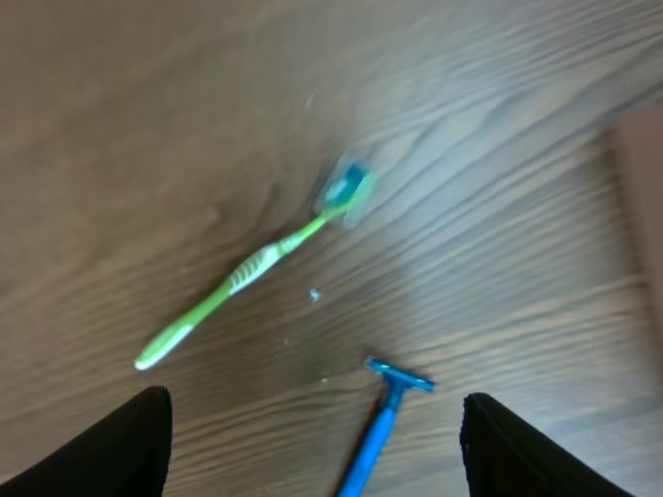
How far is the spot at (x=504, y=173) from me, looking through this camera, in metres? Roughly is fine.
0.26 m

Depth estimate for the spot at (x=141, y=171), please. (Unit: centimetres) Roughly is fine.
28 cm

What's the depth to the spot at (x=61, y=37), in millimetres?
274 mm

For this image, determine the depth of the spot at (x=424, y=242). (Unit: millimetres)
270 mm

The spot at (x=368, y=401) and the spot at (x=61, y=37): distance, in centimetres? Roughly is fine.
30 cm

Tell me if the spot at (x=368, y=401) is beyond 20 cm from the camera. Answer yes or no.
yes

